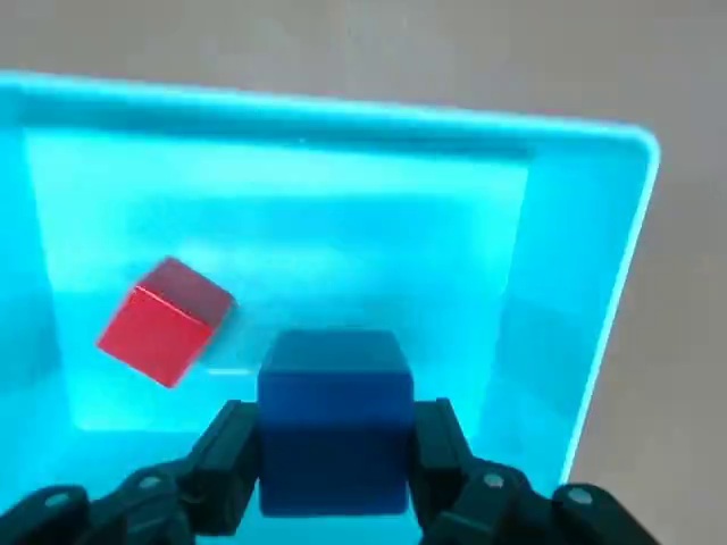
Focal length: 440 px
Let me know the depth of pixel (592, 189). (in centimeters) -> That's 21.5 centimeters.
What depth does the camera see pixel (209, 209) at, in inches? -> Depth: 10.6 inches.
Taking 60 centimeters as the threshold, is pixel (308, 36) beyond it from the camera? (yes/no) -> No.
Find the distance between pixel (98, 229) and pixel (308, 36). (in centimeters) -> Around 17.1 centimeters.
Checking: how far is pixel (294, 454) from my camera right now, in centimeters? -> Somewhere near 12.3 centimeters.
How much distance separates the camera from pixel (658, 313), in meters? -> It's roughly 0.320 meters from the lens.
